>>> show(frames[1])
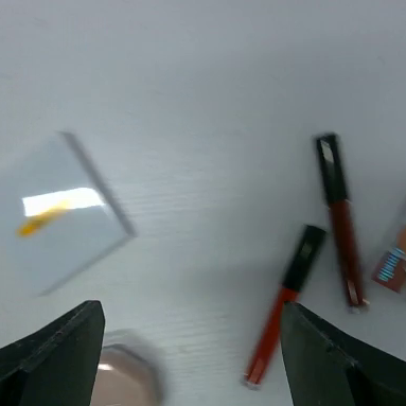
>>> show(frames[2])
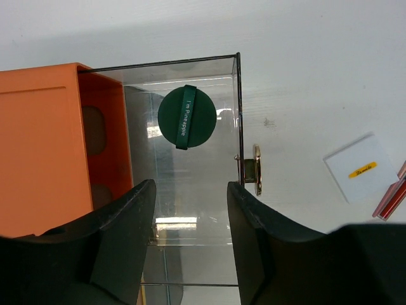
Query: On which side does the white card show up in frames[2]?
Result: right
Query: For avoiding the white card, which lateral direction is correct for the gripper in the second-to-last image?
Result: right
